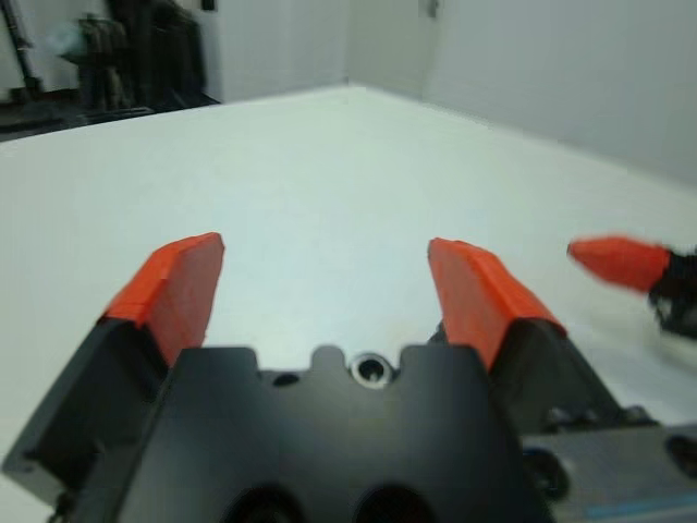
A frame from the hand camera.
<question>Looking at this photo, what's the depth of point (x=390, y=485)? Measure in millimeters.</question>
<answer>~41 millimeters.</answer>
<question>Tell me if point (x=37, y=332) is farther away than point (x=384, y=142). Reply YES or NO.</question>
<answer>NO.</answer>
<question>Depth-wise, which is further back, point (x=170, y=153) or point (x=149, y=223)?</question>
<answer>Point (x=170, y=153).</answer>
<question>So how far away from us is point (x=23, y=311) in this picture? Measure in millimeters.</question>
<answer>~213 millimeters.</answer>
<question>how far between point (x=485, y=447) and point (x=37, y=332)
Measure in millimeters.</question>
<answer>~257 millimeters.</answer>
<question>the camera and point (x=485, y=447) more than 100 millimeters apart? Reply YES or NO.</question>
<answer>NO.</answer>
